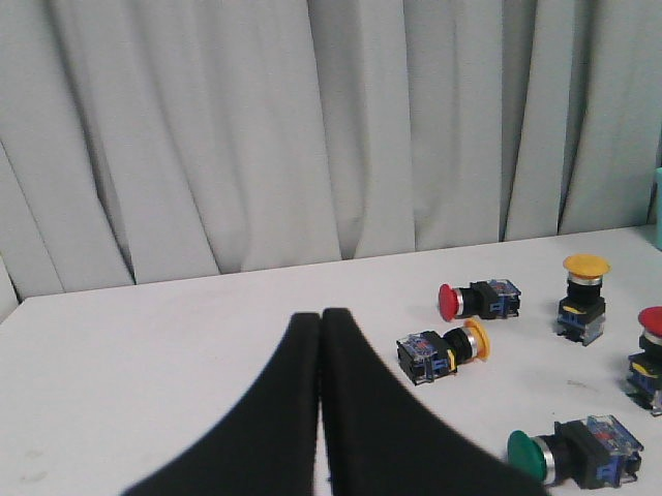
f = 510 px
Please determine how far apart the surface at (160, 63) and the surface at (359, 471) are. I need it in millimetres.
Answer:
Approximately 563mm
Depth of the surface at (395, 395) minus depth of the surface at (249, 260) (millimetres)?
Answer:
Approximately -574mm
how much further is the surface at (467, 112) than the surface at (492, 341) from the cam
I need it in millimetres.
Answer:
Approximately 116mm
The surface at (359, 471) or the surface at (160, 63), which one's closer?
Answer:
The surface at (359, 471)
